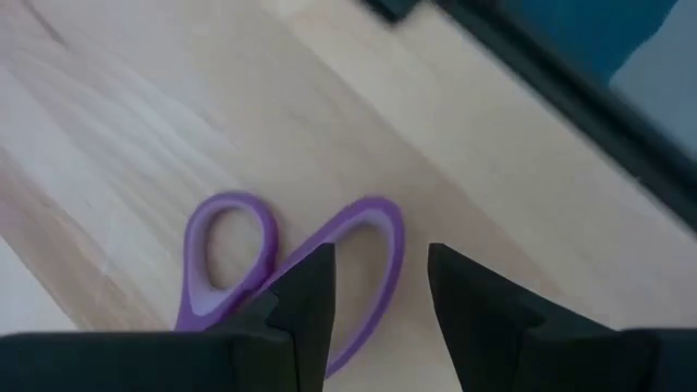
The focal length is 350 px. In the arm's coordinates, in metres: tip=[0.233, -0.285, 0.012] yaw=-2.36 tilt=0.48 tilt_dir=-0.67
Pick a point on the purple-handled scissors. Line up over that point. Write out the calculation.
Purple-handled scissors: pixel (209, 303)
Going straight down, the gripper lands at: (383, 258)
Gap right in the image ≈ -0.059 m
Gap up in the image ≈ -0.015 m
Image right, in the arm's axes = (cos(yaw), sin(yaw)) = (cos(-2.36), sin(-2.36)) = (-0.710, -0.704)
Image up, in the arm's axes = (-sin(yaw), cos(yaw)) = (0.704, -0.710)
Move = gap right · image right + gap up · image up = -0.059 · (-0.710, -0.704) + (-0.015) · (0.704, -0.710) = (0.031, 0.052) m
New position = tip + move = (0.233, -0.285) + (0.031, 0.052) = (0.264, -0.233) m
Length of the move = √(0.031² + 0.052²) = 0.061 m
Lined up before the move (within 0.02 m)? 0.061 ≥ 0.02, so no
